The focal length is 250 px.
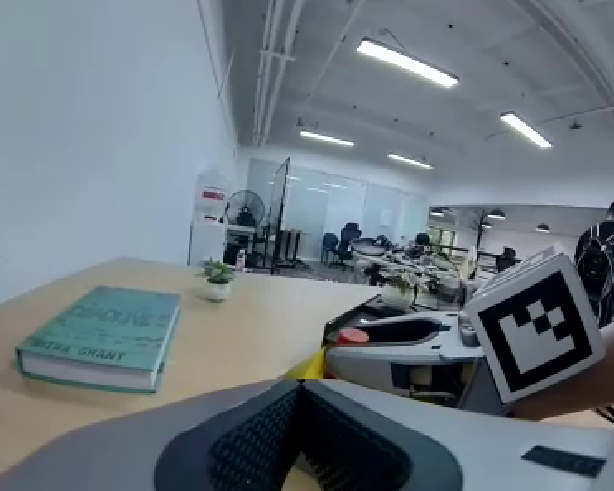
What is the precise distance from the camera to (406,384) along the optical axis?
0.155 m

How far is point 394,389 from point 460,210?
6239 mm

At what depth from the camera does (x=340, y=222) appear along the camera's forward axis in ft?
18.207

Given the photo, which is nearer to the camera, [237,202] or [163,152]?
[163,152]

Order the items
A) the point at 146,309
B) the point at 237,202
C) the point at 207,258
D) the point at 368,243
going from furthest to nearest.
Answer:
the point at 237,202, the point at 368,243, the point at 207,258, the point at 146,309

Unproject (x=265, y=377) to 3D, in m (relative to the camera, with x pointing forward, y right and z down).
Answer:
(0.309, -0.055, 0.178)

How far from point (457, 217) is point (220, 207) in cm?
528.3

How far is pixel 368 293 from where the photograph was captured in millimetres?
867

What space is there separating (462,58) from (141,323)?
4.536m

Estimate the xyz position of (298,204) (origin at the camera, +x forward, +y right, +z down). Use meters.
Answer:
(5.538, -0.183, -0.927)

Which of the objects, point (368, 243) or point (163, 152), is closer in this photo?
point (163, 152)

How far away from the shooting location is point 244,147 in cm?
546.0

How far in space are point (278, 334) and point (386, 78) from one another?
4.783 meters

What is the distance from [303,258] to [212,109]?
3880mm

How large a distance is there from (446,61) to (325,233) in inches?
155.06

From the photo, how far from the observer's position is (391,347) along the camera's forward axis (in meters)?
0.172

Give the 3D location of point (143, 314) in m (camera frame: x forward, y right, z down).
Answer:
(0.337, -0.253, 0.107)

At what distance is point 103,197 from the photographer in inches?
27.11

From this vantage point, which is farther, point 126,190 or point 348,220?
point 348,220

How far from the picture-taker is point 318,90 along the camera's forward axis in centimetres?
461.6

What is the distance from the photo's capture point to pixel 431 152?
559.4 cm

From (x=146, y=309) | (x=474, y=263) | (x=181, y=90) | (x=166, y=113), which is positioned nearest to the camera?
(x=146, y=309)

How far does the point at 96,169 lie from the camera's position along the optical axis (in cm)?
62.5
